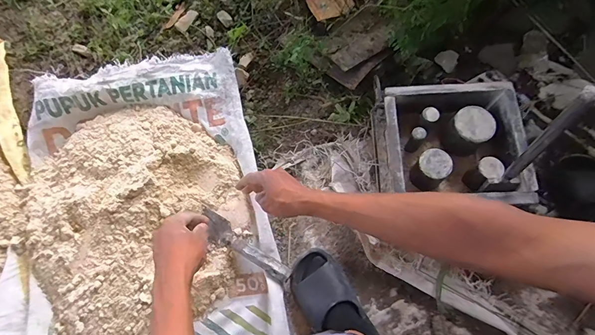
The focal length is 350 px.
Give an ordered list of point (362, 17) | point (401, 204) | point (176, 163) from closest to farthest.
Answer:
point (401, 204) → point (176, 163) → point (362, 17)

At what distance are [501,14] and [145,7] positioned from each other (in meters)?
0.882

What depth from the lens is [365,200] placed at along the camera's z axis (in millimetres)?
416

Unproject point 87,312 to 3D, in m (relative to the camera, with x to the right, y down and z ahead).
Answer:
(-0.395, 0.273, 0.658)

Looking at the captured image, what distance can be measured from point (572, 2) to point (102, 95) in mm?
1049

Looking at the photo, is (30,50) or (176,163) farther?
(30,50)

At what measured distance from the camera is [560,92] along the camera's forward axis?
789 millimetres

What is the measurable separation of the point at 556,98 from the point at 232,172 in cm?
74.7

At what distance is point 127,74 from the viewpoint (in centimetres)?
80.0

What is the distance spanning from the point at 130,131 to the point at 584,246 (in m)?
0.794

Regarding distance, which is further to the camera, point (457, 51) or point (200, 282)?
point (457, 51)

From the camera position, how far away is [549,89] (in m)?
0.798

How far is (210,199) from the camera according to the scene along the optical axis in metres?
0.743

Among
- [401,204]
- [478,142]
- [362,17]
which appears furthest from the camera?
[362,17]

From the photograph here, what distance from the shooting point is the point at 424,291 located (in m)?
0.678

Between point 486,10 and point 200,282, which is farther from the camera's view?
point 486,10

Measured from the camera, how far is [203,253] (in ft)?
1.386

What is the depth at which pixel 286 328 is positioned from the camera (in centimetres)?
65.1

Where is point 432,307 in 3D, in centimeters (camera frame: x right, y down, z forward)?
(26.2, 27.2, 67.9)

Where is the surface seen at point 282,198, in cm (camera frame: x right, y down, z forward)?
(-2.1, 4.3, 49.3)

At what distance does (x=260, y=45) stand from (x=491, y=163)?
0.576 m

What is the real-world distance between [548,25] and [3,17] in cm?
134.5

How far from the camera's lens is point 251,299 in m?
0.699
